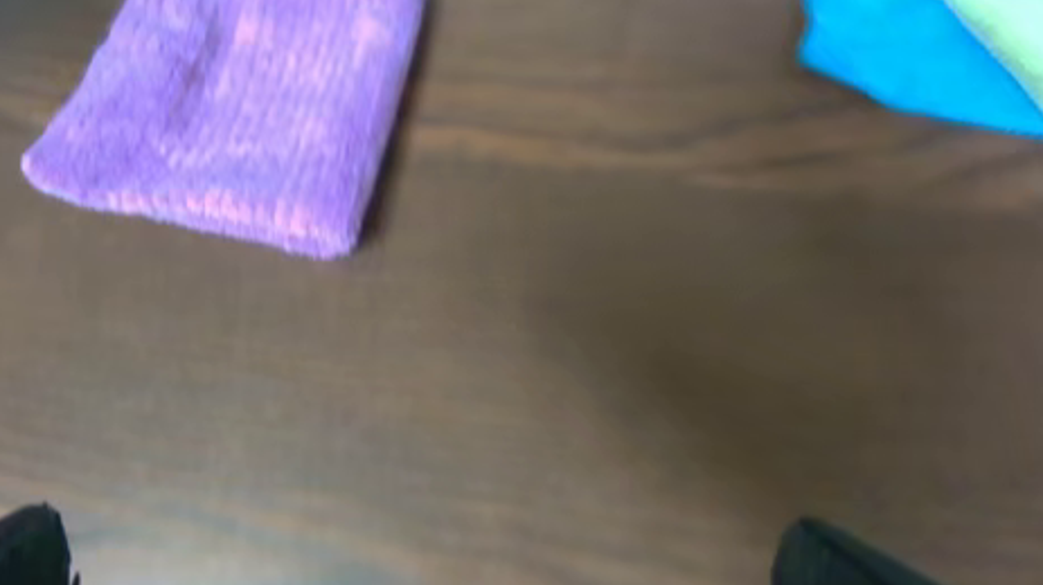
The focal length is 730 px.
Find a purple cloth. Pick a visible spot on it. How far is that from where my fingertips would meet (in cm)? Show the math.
Where the fingertips would meet: at (413, 571), depth ≈ 9.5 cm
Purple cloth: at (219, 133), depth ≈ 32.9 cm
Forward = object depth - fingertip depth = 32.9 - 9.5 = 23.4 cm
Right of the fingertips ≈ -8.8 cm
Down from the fingertips ≈ -11.1 cm
Straight-line distance = sqrt(forward^2 + right^2 + down^2) = sqrt(23.4^2 + (-8.8)^2 + (-11.1)^2) = 27.4 cm
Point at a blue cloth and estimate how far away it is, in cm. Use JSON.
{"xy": [888, 39], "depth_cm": 32.9}
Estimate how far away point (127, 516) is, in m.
0.289
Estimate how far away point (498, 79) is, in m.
0.349
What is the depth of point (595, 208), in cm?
32.1
